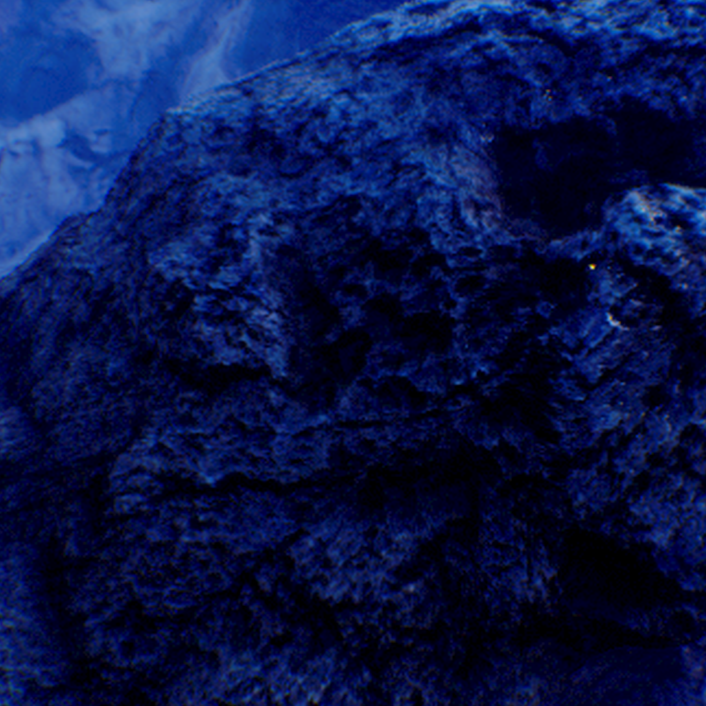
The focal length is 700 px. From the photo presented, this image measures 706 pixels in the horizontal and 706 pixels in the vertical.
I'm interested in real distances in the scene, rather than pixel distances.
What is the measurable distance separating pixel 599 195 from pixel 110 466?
1.69 metres

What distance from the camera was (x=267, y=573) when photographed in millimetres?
1953

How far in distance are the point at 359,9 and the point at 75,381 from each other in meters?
5.67

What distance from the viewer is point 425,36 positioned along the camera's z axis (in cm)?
255

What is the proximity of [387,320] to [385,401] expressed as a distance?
0.25 meters

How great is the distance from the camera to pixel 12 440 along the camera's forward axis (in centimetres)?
234

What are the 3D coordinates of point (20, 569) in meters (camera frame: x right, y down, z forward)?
(-0.96, 0.63, 2.20)

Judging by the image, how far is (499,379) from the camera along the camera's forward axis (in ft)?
6.10

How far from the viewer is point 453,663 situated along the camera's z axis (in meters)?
1.92

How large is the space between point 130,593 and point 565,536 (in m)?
1.19

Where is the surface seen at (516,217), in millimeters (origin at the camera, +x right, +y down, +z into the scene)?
(561, -459, 2302)

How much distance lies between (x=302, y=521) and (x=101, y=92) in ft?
24.2

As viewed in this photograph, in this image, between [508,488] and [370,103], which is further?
[370,103]

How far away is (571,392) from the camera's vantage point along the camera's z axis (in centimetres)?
178

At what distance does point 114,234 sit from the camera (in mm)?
2555

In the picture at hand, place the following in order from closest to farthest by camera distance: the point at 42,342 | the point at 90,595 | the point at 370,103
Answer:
the point at 90,595 → the point at 370,103 → the point at 42,342

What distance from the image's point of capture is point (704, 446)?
1.78 meters

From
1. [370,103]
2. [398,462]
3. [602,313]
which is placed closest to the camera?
[602,313]

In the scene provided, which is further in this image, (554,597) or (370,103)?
(370,103)

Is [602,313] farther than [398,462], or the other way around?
[398,462]

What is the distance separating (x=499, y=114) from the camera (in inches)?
91.9

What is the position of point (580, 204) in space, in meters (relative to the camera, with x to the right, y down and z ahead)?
(0.77, -0.50, 2.25)

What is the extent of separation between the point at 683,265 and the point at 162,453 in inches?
60.4
